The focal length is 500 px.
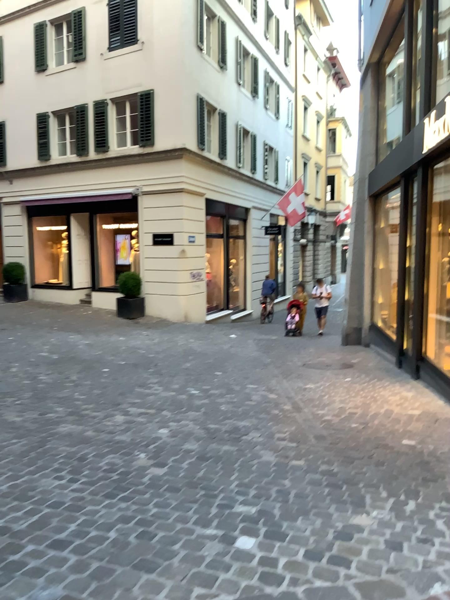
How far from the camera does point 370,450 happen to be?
11.3 feet

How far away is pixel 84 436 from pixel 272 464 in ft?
4.57

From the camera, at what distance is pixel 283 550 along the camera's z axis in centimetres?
208

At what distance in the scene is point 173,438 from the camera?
3.59 metres

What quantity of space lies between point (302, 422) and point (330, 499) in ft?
5.24

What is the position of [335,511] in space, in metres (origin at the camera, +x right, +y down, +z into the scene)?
(0.55, 1.07, 2.45)

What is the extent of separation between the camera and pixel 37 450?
10.7 feet

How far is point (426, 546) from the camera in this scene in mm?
2133

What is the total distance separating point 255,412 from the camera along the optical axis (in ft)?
14.7

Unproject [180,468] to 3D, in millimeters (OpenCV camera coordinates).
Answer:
(-259, 1043, 2973)

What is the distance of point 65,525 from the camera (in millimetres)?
2264

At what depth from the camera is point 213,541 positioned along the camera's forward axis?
214cm

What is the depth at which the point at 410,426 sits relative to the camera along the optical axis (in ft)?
13.4

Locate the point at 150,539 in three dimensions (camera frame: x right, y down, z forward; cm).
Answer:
(-32, 106, 216)
